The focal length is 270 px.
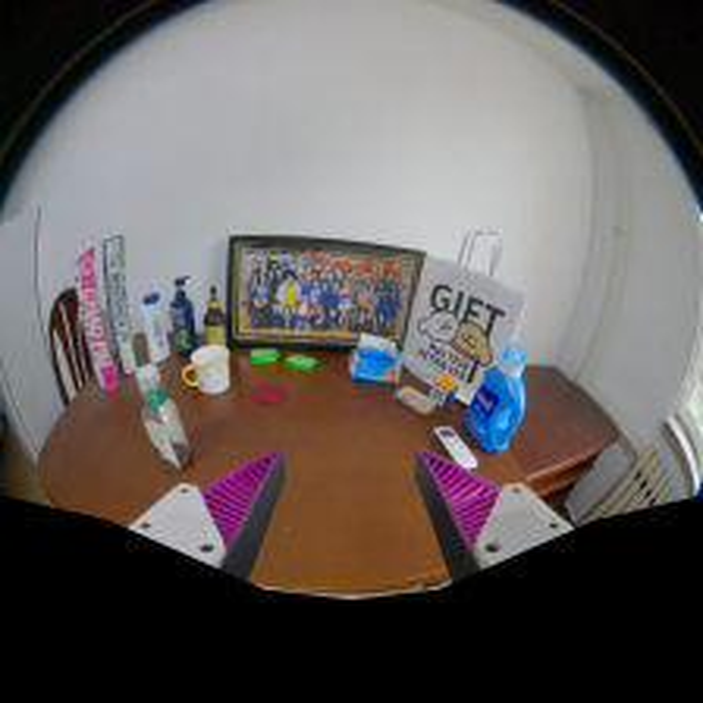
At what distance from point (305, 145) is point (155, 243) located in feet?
1.903

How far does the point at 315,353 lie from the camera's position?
2.782ft

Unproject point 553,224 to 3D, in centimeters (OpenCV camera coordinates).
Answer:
(88.4, -55.3, 85.6)

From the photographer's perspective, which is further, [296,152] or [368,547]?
[296,152]

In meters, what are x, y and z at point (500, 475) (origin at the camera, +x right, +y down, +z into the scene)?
(0.319, 0.272, 0.485)

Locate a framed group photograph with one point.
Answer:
[321, 293]

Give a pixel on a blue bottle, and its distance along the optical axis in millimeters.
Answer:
(497, 397), 528 millimeters

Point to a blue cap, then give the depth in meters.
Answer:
(152, 299), 0.594 meters

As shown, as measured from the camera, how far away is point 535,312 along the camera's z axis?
1050 millimetres

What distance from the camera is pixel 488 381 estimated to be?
1.824 feet

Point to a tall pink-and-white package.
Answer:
[98,312]

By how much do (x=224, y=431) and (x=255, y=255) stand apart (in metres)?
0.508

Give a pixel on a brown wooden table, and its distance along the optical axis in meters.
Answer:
(331, 440), 0.539 meters

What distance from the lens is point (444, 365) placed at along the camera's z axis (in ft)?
2.386

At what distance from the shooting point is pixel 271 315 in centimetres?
80.7

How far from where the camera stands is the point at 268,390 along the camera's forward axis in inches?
25.56

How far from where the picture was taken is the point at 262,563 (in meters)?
0.287

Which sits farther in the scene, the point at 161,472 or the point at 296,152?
the point at 296,152

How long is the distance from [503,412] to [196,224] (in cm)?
99.9

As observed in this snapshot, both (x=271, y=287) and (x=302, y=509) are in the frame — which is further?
(x=271, y=287)

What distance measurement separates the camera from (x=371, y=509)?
1.331 feet

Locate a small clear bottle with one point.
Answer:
(164, 428)

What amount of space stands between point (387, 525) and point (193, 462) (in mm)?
367
